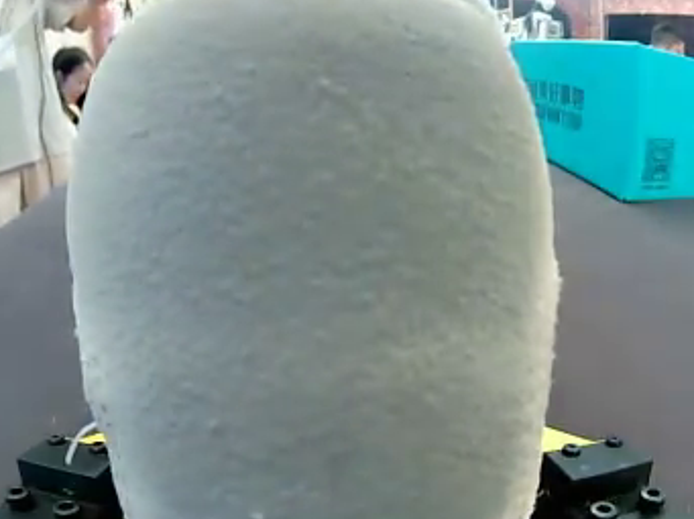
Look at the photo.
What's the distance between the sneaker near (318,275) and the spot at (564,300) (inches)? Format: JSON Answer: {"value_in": 7.6}
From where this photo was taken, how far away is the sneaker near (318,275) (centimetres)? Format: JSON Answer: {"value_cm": 4.6}
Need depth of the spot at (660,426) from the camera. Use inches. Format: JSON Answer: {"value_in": 4.6}
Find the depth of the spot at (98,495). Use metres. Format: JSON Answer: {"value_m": 0.061}
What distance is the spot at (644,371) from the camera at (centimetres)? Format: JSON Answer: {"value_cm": 14.5}
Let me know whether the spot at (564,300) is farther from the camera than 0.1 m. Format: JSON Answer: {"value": true}
